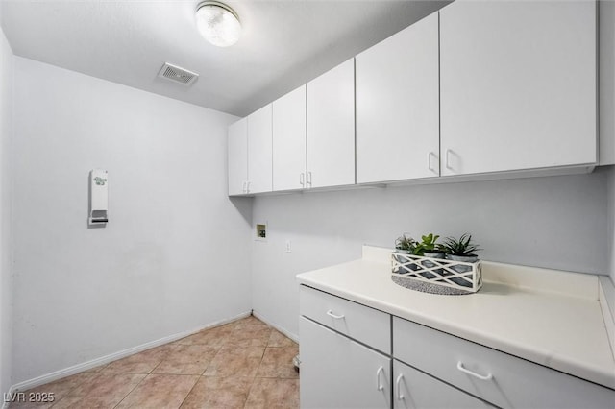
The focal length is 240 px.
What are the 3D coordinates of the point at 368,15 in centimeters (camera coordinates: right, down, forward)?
(34, -106, 136)

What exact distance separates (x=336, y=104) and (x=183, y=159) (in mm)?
1717

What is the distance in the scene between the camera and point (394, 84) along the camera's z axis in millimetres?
1240

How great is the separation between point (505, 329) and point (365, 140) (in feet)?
3.31

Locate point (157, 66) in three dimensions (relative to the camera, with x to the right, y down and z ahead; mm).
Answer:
(-1144, -1049, 1844)

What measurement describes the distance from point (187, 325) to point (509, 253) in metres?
2.72

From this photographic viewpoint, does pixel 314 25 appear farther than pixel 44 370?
No

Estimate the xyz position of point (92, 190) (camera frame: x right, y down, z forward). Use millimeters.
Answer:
(-1706, -111, 1925)

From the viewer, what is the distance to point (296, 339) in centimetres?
229

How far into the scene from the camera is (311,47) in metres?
1.63

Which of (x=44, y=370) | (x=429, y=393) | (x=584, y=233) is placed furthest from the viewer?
(x=44, y=370)

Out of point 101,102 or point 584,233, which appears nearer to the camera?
point 584,233

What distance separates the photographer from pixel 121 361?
204 cm

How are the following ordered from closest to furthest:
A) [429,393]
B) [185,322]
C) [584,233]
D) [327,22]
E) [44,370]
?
1. [429,393]
2. [584,233]
3. [327,22]
4. [44,370]
5. [185,322]

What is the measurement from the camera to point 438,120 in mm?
1098

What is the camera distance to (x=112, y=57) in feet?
5.65

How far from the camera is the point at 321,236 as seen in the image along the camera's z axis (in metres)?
2.10

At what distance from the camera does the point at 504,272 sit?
1195 mm

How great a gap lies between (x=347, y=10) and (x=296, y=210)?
154 centimetres

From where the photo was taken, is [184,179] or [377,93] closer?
[377,93]

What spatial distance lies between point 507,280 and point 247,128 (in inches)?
88.3

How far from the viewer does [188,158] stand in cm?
247

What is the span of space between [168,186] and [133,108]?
74 centimetres
